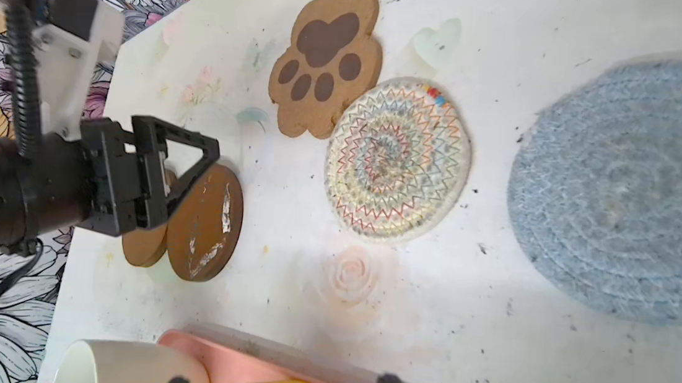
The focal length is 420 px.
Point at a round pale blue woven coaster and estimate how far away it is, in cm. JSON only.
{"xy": [671, 177], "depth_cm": 17.7}
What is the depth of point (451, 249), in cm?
23.8
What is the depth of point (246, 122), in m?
0.412
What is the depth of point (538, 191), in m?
0.210
